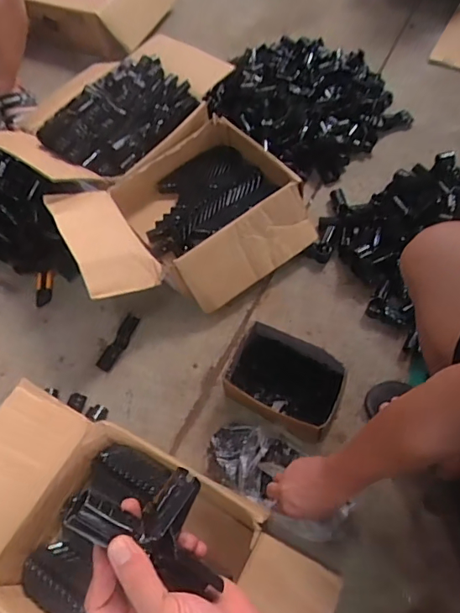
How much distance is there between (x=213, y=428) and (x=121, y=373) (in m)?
0.214

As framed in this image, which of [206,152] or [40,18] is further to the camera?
[40,18]

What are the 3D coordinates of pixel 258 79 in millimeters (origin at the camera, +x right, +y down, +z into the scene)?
(78, -608, 1291)

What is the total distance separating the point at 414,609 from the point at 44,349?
0.792 m

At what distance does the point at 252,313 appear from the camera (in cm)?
99.5

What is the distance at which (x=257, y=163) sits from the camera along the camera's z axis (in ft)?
3.594

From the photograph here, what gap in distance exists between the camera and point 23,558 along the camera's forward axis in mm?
762

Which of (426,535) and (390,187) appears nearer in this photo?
(426,535)

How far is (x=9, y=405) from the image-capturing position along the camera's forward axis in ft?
2.437

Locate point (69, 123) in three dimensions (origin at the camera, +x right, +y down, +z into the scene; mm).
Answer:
(-344, -393, 1033)

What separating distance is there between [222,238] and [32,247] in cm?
42.1

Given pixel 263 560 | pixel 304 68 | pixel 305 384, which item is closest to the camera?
pixel 263 560

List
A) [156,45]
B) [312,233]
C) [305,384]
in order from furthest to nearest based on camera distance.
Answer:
1. [156,45]
2. [312,233]
3. [305,384]

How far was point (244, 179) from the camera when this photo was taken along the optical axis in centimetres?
110.4

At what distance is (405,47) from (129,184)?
40.65 inches

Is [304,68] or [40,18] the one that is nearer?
[304,68]

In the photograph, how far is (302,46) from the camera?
1388mm

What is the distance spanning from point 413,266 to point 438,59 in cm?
127.2

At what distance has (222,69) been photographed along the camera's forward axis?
47.27 inches

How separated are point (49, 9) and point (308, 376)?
1.353 metres

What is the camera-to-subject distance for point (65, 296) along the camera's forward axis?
1083 millimetres

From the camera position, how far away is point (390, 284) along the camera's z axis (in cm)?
102.0

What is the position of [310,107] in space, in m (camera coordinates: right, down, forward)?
(0.208, -0.515, 1.251)
